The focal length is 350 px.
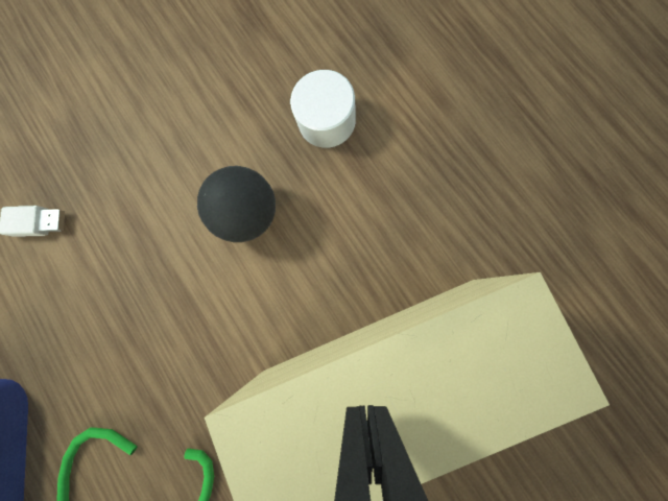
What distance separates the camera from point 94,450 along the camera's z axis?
196 millimetres

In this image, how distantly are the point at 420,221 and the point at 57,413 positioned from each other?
23.2cm

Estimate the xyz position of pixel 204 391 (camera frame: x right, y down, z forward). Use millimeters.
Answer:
(-72, 78, 195)

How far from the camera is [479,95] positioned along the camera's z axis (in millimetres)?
202

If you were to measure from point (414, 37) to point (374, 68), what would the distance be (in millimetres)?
31

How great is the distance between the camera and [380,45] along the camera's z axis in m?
0.211

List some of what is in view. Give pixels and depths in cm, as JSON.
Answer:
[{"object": "ball", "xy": [236, 204], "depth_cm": 16.6}, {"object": "block", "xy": [426, 382], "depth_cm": 11.7}, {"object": "USB stick", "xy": [30, 220], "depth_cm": 20.4}, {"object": "cylinder", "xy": [324, 108], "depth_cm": 18.3}]

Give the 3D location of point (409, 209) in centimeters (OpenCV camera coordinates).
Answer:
(4.2, -2.3, 19.8)

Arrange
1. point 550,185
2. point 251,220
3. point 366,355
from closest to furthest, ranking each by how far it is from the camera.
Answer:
1. point 366,355
2. point 251,220
3. point 550,185

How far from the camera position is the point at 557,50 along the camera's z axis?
0.201m

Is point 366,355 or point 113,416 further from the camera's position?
point 113,416

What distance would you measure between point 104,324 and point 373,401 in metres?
0.170

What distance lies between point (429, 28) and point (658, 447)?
253mm

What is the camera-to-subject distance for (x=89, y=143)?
0.717ft

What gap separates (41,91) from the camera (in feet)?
0.740

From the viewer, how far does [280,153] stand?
20.8cm

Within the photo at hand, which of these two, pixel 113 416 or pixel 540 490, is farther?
pixel 113 416

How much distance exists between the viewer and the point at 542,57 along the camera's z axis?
202 millimetres
